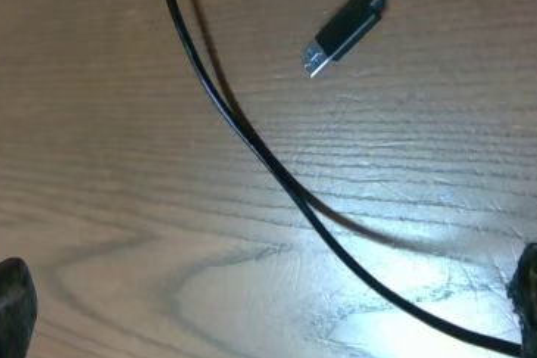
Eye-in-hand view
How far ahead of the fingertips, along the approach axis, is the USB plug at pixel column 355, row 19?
13.0 cm.

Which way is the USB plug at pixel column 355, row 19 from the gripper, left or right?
Right.

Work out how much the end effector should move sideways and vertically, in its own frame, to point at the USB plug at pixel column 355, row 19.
3.9 cm to the right; 2.9 cm up.

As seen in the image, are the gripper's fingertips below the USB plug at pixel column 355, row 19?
Yes.

